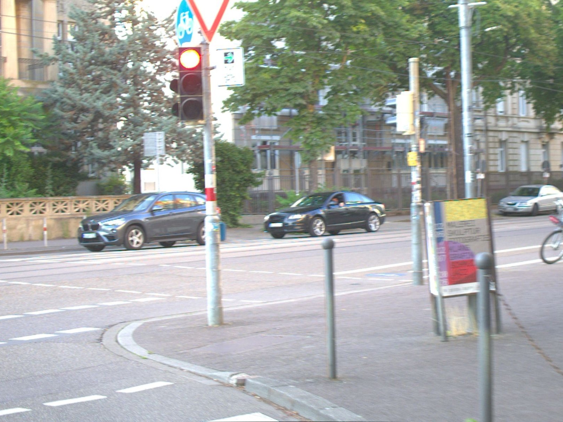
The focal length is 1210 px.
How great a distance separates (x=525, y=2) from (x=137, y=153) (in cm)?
1809

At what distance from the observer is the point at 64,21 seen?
45.4 metres

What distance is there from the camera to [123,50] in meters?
41.8

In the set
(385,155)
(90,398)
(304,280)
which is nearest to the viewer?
(90,398)

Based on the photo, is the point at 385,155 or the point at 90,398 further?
the point at 385,155

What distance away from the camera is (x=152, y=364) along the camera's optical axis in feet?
35.7

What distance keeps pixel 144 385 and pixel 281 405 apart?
5.03 feet

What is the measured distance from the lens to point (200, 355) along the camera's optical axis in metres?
11.3

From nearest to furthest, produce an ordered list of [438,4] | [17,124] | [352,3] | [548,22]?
[17,124] → [352,3] → [438,4] → [548,22]

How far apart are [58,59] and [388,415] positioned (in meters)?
37.2

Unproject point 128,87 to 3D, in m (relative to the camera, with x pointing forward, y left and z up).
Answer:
(42.42, 5.37, 4.31)

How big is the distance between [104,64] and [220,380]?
1338 inches

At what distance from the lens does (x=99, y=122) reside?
138 ft

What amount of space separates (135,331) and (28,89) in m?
27.8

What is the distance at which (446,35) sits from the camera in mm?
51054

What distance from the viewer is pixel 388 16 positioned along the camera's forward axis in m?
44.2

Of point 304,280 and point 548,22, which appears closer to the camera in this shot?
point 304,280

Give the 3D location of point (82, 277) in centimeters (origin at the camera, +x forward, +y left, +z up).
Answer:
(2171, 358, -119)

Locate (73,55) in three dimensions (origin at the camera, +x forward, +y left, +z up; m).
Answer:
(43.52, 7.49, 5.56)

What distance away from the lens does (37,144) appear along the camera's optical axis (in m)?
44.2

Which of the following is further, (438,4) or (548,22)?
(548,22)

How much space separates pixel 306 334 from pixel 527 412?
497 cm

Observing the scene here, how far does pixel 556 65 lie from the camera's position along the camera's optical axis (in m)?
57.5
